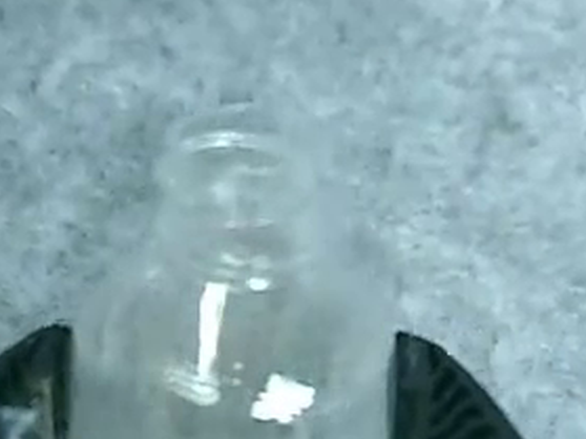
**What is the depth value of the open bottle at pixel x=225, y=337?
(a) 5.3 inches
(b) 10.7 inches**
(a) 5.3 inches

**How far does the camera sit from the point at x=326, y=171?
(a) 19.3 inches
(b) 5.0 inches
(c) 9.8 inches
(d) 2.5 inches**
(b) 5.0 inches

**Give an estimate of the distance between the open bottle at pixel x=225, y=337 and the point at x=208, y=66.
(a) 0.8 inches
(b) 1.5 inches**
(b) 1.5 inches

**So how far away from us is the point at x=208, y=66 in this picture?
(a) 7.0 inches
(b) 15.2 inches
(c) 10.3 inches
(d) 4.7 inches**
(d) 4.7 inches

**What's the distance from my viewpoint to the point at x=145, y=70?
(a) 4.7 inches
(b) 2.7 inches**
(a) 4.7 inches

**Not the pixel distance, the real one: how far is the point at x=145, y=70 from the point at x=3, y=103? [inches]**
0.8 inches

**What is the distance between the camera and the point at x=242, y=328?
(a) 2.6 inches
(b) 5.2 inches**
(b) 5.2 inches

